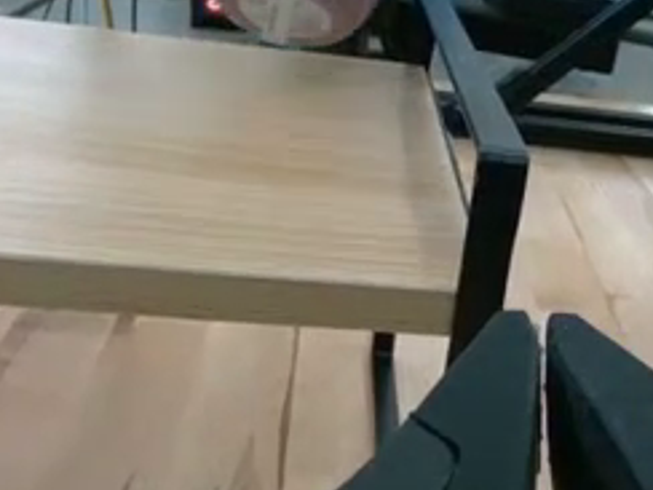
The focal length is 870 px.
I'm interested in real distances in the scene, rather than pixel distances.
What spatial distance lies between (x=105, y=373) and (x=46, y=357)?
1.10 inches

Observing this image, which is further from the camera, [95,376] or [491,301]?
[95,376]

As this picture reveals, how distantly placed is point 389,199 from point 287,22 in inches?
4.47

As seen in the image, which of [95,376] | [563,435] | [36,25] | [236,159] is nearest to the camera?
[563,435]

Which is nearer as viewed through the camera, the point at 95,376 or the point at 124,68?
the point at 124,68

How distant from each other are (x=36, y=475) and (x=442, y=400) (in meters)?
0.297

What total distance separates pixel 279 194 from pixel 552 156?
1.725ft

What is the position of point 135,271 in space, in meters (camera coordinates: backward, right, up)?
(-0.189, -0.039, -0.005)

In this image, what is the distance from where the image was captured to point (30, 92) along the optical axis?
11.01 inches

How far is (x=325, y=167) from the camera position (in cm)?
24.6

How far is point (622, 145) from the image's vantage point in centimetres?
73.4

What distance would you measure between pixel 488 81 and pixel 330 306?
0.249 ft

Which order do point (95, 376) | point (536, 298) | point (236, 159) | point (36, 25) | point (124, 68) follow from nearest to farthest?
point (236, 159)
point (124, 68)
point (36, 25)
point (95, 376)
point (536, 298)

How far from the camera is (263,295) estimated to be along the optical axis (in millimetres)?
190

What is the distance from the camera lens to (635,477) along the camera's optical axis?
6.6 centimetres

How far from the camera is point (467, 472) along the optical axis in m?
0.065

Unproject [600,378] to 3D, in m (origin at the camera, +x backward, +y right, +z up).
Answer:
(-0.083, 0.027, -0.013)

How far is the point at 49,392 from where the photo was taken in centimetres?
38.7

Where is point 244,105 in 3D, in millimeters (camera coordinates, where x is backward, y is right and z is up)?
(-287, -25, 45)

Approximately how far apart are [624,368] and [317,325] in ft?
0.369

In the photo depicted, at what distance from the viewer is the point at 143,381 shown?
39.6 centimetres

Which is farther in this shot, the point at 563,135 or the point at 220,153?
the point at 563,135

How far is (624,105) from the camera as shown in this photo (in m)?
0.789
